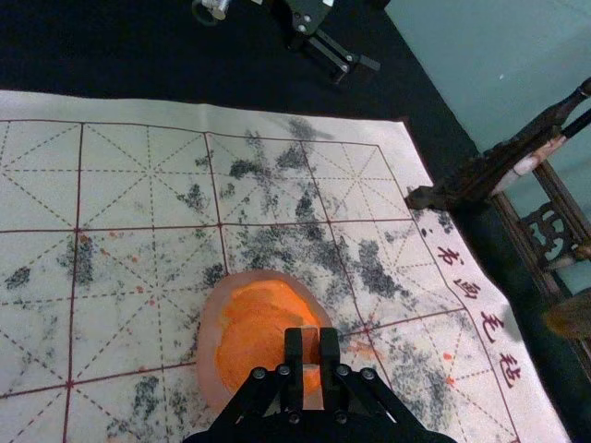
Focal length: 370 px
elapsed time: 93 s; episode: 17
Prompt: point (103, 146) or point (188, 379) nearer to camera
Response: point (188, 379)

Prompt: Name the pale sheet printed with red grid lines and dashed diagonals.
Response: A Chinese calligraphy practice mat

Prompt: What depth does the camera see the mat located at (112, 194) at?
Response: around 10.6 in

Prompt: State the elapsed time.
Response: The elapsed time is 93 s.

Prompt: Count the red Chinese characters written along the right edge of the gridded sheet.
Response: Four characters

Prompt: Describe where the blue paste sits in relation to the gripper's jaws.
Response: The paste is orange, not blue, and it sits right by the tips of the gripper's jaws.

